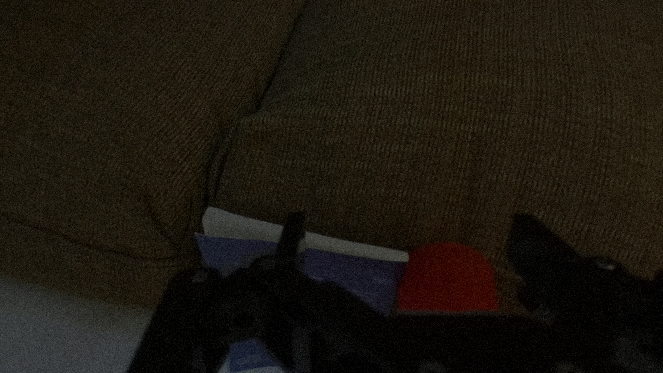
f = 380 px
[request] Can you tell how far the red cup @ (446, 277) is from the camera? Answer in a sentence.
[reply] The red cup @ (446, 277) lies at roughly 268 millimeters from the camera.
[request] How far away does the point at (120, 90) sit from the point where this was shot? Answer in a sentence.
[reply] The distance from the camera to the point at (120, 90) comes out to 315 millimeters.
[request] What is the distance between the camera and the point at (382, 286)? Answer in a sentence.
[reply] The image puts the point at (382, 286) at a depth of 295 millimeters.
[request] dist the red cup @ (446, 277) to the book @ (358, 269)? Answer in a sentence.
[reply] Going straight from the red cup @ (446, 277) to the book @ (358, 269) covers 63 millimeters.
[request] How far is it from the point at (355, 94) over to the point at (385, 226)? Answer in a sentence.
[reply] The direct distance between the point at (355, 94) and the point at (385, 226) works out to 110 millimeters.
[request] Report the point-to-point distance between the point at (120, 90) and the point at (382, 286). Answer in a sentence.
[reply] The distance of the point at (120, 90) from the point at (382, 286) is about 266 millimeters.
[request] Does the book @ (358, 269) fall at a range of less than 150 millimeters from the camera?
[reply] no
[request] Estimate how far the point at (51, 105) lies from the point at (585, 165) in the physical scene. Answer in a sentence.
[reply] The distance of the point at (585, 165) from the point at (51, 105) is about 415 millimeters.
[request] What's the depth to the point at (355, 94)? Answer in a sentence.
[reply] The distance between the lens and the point at (355, 94) is 311 millimeters.
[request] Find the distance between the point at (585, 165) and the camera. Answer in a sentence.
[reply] The z-distance from the camera to the point at (585, 165) is 277 millimeters.
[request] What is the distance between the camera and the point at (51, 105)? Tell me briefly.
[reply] The point at (51, 105) sits 307 millimeters from the camera.
